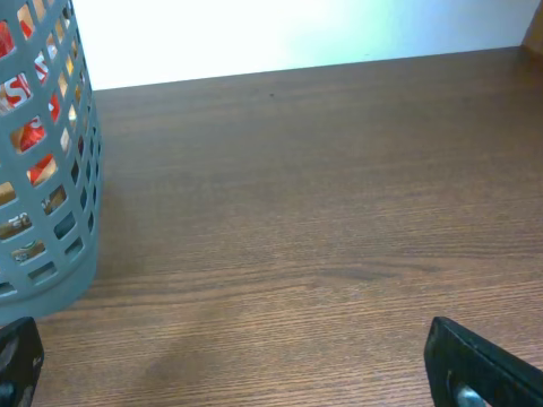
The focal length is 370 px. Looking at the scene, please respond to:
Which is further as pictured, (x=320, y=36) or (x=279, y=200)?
(x=320, y=36)

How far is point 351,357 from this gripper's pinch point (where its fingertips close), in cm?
17.3

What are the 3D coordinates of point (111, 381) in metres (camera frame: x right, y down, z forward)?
(-0.103, 0.115, 0.227)

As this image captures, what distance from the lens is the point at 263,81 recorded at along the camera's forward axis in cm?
56.9

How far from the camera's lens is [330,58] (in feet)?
2.000

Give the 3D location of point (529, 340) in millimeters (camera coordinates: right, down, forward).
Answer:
(168, 90, 254)

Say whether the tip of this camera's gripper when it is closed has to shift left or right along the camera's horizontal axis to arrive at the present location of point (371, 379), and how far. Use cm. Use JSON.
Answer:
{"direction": "right", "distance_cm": 7.0}

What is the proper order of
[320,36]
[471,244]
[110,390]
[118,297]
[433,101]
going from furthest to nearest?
1. [320,36]
2. [433,101]
3. [471,244]
4. [118,297]
5. [110,390]

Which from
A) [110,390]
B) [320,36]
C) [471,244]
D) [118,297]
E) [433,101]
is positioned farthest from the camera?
[320,36]

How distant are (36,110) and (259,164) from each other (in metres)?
0.250

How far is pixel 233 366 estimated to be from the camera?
236 millimetres

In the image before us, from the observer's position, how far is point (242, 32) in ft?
1.823

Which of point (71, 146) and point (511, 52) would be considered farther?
point (511, 52)

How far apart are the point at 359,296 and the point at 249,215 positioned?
0.122m

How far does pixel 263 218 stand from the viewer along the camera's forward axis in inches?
13.39

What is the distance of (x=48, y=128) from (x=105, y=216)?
0.547ft

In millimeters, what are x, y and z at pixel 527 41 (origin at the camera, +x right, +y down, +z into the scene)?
(423, -270, 645)

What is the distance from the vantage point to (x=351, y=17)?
574 mm

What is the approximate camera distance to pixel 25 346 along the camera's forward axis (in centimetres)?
7.8

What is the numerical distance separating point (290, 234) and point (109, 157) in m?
0.241

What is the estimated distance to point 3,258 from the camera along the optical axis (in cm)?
20.7

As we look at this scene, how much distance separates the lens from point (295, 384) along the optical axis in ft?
0.752

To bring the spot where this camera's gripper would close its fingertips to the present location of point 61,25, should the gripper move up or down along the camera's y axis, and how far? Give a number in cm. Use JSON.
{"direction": "up", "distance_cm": 16.0}

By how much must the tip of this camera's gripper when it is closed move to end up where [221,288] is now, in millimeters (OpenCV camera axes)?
(-30, 31, 187)

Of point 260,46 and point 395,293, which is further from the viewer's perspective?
point 260,46

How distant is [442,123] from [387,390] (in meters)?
0.347

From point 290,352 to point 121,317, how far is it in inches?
4.90
